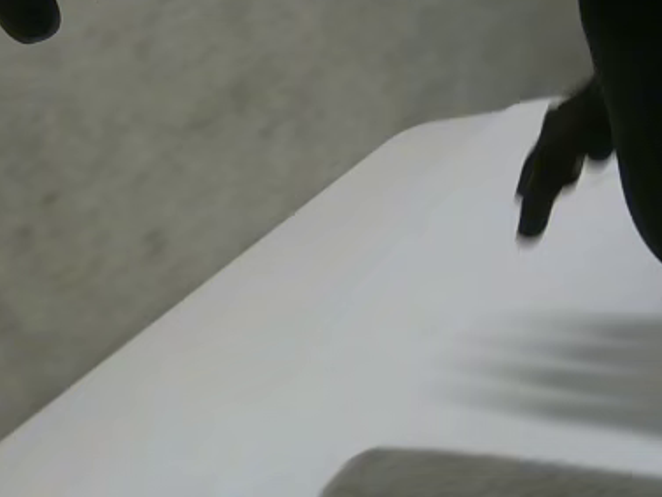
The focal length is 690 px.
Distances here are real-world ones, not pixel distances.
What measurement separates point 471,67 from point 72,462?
877 mm

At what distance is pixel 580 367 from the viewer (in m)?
0.398

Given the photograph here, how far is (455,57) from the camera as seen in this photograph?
1107 mm

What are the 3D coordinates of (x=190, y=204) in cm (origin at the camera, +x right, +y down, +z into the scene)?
(-15.8, -5.0, 76.6)

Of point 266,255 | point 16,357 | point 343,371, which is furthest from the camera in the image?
point 266,255

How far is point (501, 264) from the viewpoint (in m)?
0.536

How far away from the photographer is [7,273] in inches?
24.84

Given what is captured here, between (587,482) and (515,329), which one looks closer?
(587,482)

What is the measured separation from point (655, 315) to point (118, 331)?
1.661 feet

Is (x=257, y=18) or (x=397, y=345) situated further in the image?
(x=257, y=18)

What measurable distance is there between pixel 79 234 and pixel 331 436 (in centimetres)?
37.4

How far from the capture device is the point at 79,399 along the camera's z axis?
636mm

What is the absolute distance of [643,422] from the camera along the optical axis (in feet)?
1.137

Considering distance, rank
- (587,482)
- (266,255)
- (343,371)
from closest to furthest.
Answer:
(587,482)
(343,371)
(266,255)

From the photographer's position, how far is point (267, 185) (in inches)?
33.13

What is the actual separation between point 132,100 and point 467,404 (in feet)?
1.605

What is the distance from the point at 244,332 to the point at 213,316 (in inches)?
3.00

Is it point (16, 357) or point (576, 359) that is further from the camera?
point (16, 357)

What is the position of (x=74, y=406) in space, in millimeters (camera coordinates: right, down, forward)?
(-232, 143, 624)

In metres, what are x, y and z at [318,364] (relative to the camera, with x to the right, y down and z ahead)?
(-0.010, 0.084, 0.512)

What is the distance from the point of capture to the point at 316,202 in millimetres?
867

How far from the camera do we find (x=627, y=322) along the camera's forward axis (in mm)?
417

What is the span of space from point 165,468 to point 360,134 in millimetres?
591
